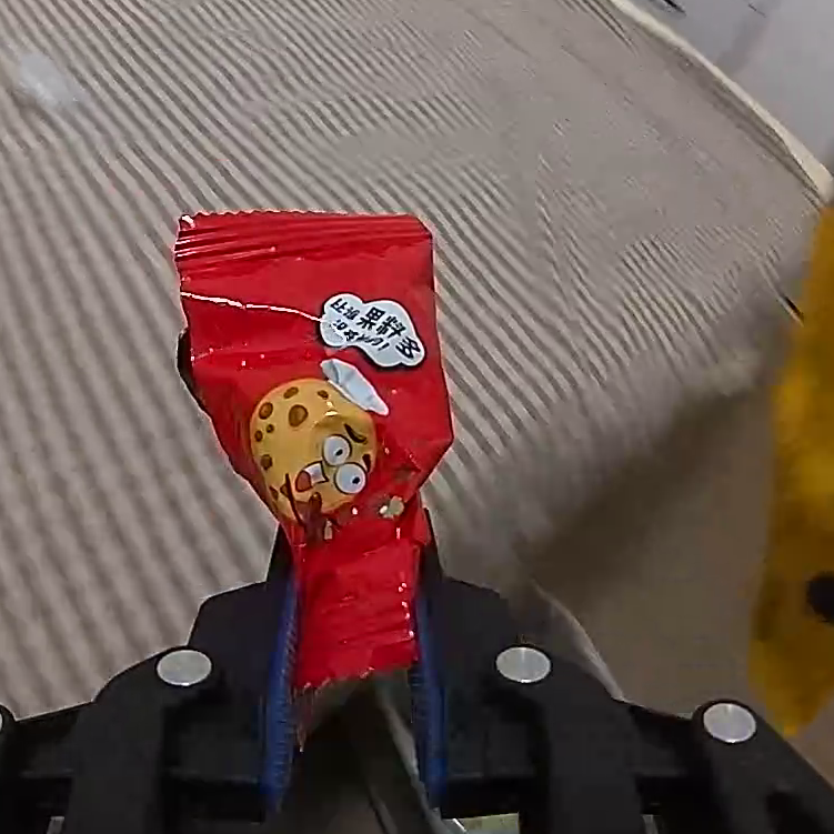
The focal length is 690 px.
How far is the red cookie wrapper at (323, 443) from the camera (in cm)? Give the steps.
Actual size ≈ 3.6 cm
Opposite edges: (228, 454), (451, 430)
Size in the image = sqrt((451 - 228)^2 + (454 - 430)^2) = 224 px
Distance = focal length * actual size / size in the image = 690 * 3.6 / 224 = 11.1 cm
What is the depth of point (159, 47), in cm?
44.8
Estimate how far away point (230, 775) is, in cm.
6.3
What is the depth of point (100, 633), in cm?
21.0
